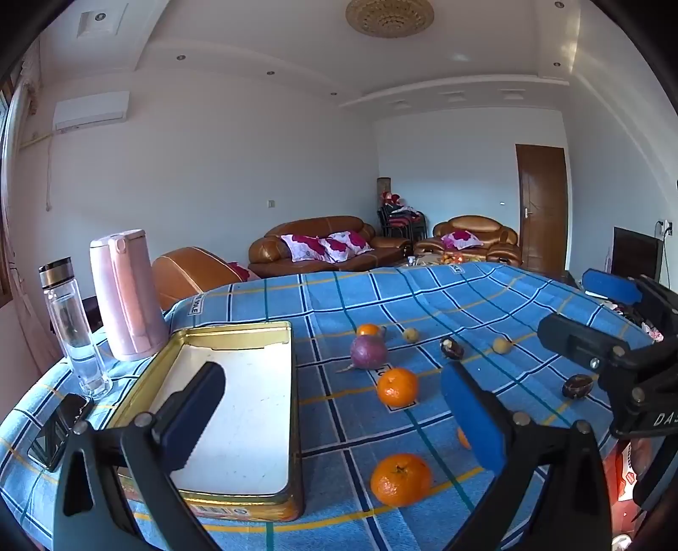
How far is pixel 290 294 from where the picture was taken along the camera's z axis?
1.754 feet

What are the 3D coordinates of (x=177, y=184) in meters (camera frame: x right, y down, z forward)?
(-1.498, -1.027, 2.045)

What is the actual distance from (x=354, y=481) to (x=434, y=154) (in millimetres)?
4704

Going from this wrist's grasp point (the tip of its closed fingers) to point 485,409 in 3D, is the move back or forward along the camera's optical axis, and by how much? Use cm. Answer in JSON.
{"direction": "back", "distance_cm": 5.9}

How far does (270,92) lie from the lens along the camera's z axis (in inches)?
100.44

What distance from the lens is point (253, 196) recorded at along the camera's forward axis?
273.8 centimetres

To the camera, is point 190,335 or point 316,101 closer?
point 190,335

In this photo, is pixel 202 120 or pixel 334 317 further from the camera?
pixel 202 120

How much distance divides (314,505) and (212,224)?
2.720 meters

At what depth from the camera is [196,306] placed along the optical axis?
493 mm

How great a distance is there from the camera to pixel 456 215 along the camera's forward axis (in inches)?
151.53

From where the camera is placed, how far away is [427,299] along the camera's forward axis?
525 millimetres

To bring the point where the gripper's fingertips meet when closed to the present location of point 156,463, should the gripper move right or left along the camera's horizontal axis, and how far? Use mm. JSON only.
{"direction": "left", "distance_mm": 46}

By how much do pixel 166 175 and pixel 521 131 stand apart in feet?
16.091

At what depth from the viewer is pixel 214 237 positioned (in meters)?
2.475

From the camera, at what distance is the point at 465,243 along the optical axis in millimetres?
3090

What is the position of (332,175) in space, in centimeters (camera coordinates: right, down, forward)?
(1.6, -171.9, 362.6)

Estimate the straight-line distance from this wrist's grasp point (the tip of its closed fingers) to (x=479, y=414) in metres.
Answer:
0.078

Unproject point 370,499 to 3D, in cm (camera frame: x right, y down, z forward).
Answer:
(3.1, 16.8, 15.5)

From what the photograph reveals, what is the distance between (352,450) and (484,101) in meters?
4.687

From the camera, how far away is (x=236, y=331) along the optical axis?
0.384 meters

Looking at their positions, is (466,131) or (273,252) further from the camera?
(466,131)

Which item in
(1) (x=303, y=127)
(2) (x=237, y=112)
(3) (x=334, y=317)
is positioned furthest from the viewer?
(1) (x=303, y=127)

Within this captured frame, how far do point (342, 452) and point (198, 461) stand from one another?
14.1 centimetres

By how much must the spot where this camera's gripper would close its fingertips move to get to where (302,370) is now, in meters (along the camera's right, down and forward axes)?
(-0.040, 0.078, 0.217)

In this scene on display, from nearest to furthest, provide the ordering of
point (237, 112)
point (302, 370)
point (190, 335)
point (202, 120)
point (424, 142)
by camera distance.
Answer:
point (302, 370)
point (190, 335)
point (202, 120)
point (237, 112)
point (424, 142)

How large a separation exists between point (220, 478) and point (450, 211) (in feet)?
14.869
